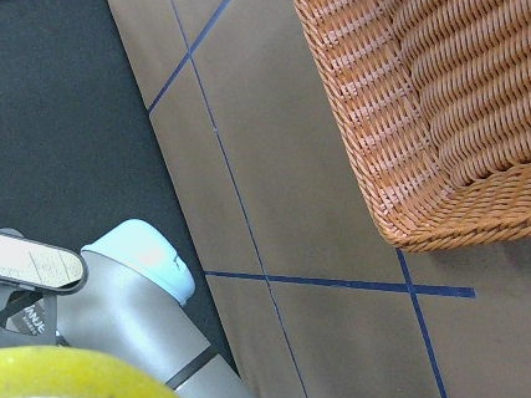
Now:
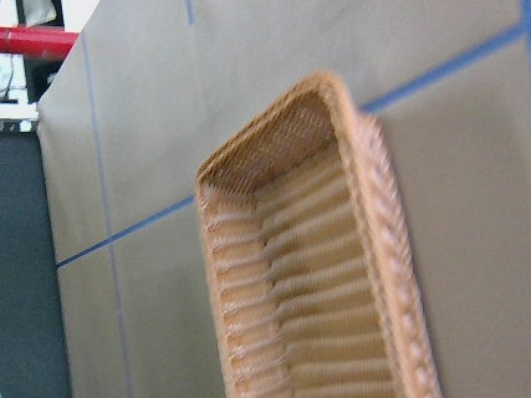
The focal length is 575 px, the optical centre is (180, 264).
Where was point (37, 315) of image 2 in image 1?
[139, 168]
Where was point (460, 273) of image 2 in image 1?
out of view
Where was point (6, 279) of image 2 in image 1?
[100, 137]
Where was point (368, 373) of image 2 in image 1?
[530, 45]
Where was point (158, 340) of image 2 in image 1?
[262, 141]
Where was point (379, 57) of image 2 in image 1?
out of view
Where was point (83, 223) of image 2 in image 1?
[160, 49]
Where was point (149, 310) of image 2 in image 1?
[246, 111]
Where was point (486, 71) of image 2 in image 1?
out of view
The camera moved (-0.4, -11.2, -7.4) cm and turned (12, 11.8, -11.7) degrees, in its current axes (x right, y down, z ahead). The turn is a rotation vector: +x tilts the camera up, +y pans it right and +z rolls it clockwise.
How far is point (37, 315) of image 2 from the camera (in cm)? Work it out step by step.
In image 1: (139, 168)
Lens distortion: small
With the camera's turn undone = (139, 168) rotated by (-12, -11.8, 11.7) degrees = (27, 269)
Disparity in y = 269 - 315 = -46 px
Pixels from centre = 269 - 264 = 5 px
Depth = (focal length * move down - pixels from centre * move ahead) / disparity = (575 * (-11.2) - 5 * (-7.4)) / (-46) = (-6440 - (-37)) / (-46) = -6403 / (-46) = 139.2 cm
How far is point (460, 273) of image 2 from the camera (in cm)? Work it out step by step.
In image 1: out of view, so can't triangulate
Estimated depth ~ 42.0 cm
